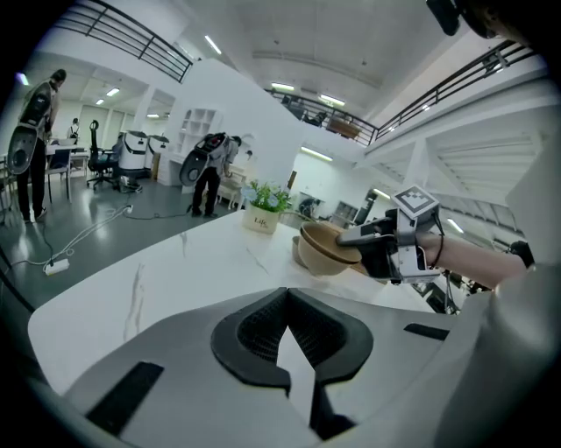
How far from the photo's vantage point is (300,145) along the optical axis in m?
2.402

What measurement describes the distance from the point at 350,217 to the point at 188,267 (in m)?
5.197

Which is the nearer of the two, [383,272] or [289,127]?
[383,272]

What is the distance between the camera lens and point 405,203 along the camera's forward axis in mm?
174

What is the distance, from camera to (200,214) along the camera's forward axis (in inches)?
72.87

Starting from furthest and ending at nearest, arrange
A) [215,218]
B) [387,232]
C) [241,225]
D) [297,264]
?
[215,218], [241,225], [297,264], [387,232]

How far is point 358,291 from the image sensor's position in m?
0.296

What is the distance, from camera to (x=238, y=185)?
2302 millimetres

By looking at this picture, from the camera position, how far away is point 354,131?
3365mm

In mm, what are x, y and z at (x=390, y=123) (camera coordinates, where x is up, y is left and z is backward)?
(2881, -3060, -2659)

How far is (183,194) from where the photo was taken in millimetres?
2300

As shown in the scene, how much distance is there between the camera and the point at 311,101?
3350 millimetres

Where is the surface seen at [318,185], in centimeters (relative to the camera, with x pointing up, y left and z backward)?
(133.1, -121.8, -453.6)

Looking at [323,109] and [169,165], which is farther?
[323,109]

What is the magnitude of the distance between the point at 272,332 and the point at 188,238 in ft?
0.899

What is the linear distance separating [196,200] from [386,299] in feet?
7.479

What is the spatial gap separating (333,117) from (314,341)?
497.5 cm

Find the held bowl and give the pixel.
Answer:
(326, 249)
